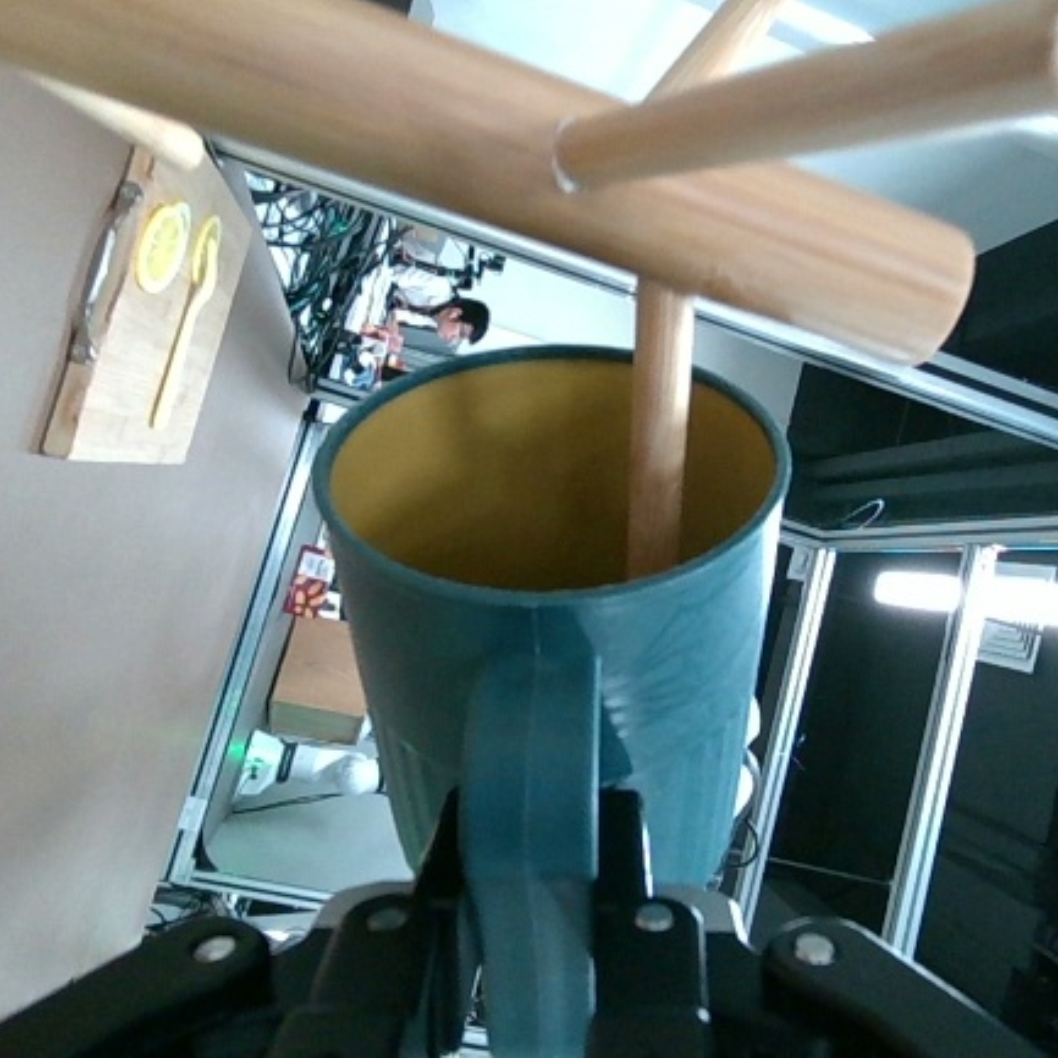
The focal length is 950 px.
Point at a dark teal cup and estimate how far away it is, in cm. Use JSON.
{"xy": [531, 678], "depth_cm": 12.7}
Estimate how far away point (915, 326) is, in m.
0.146
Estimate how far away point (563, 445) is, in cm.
18.2
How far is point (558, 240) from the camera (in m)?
0.140
